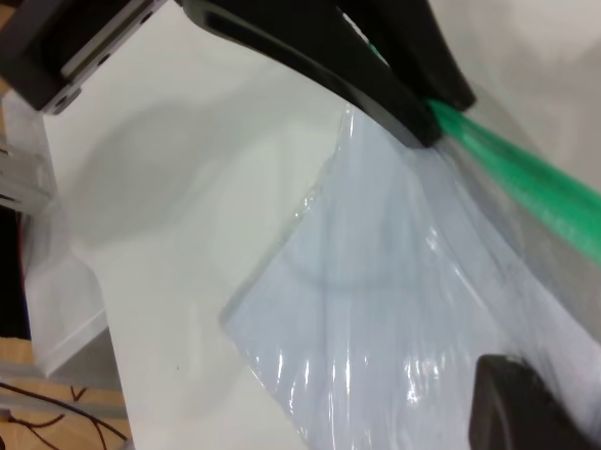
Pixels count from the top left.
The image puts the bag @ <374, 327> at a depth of 0.33 metres.
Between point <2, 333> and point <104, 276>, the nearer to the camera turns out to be point <104, 276>.
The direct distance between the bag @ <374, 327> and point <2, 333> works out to 0.91 metres.
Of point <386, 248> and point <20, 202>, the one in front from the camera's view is point <386, 248>.
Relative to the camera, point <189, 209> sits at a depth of 0.46 metres.
